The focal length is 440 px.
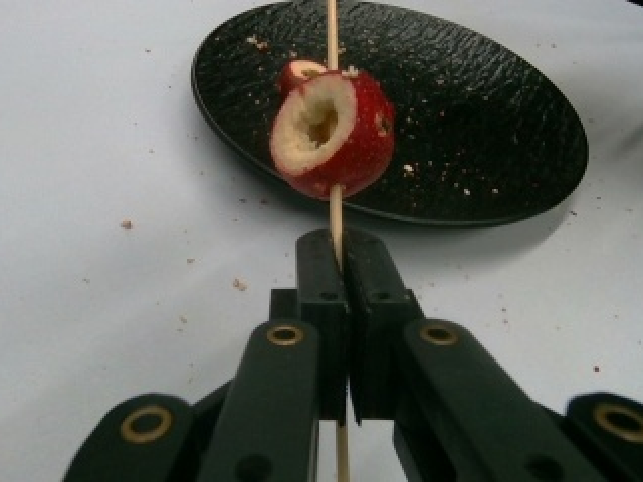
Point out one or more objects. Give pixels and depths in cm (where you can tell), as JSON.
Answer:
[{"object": "black plate", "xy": [491, 131], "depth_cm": 24.4}, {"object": "thin wooden skewer", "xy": [332, 31]}]

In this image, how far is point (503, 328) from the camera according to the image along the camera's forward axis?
172 millimetres

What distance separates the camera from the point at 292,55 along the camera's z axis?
260mm

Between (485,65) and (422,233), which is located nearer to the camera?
(422,233)

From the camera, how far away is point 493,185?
0.674 ft

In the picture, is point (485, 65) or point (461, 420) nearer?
point (461, 420)

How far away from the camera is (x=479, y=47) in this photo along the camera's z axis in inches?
11.49

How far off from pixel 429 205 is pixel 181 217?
103 millimetres

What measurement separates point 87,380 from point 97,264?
0.151ft

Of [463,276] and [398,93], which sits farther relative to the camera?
[398,93]

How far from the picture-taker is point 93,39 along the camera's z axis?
26.1cm

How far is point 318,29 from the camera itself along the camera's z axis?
282mm

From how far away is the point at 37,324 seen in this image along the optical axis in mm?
140

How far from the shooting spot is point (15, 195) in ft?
0.567

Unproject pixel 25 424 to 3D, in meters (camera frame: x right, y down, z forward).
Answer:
(-0.086, 0.053, 0.120)

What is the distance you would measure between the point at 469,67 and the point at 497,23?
0.136 meters

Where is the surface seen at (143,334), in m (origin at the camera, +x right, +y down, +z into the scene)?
(-0.061, 0.032, 0.145)

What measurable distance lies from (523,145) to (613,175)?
0.063 metres
